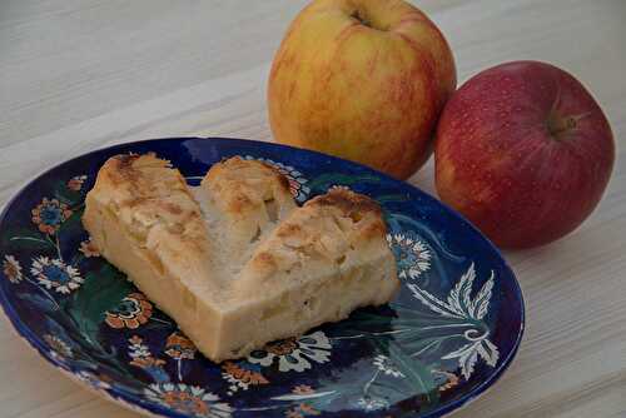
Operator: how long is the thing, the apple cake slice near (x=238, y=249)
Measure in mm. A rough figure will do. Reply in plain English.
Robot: Best guess, 117 millimeters.
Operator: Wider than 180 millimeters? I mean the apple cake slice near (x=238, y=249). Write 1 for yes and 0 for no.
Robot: 0
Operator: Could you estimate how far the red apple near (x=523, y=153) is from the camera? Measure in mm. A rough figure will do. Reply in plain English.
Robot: 643 millimeters or so.
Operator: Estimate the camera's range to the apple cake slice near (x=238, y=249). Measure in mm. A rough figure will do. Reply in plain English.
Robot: About 592 millimeters from the camera.
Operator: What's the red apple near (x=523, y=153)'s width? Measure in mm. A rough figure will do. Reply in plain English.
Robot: That'd be about 74 millimeters.
